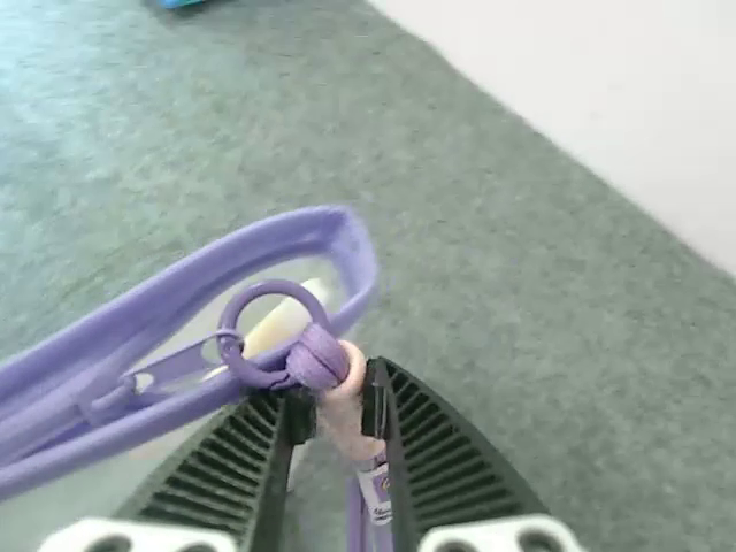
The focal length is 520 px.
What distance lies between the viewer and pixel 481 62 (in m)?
0.453

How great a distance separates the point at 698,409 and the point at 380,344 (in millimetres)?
222

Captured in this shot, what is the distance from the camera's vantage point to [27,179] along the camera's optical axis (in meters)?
0.345

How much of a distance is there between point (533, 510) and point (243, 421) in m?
0.052

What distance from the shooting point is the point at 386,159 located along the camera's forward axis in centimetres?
39.9

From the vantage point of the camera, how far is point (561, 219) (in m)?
0.402

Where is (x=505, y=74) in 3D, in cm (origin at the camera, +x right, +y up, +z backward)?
(10.7, 17.3, -44.5)

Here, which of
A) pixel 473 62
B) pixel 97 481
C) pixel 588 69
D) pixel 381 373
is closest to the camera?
pixel 381 373

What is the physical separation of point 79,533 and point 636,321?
1.241ft

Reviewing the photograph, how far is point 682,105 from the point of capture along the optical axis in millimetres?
368

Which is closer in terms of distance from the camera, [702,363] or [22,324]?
[22,324]

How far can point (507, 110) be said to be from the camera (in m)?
0.440

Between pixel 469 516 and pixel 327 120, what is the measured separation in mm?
367

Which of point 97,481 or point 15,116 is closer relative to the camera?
point 97,481

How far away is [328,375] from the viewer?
111mm

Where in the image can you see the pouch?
(231,289)

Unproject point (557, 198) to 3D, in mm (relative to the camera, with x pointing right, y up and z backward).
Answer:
(140, 62, -410)

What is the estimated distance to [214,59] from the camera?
16.29 inches
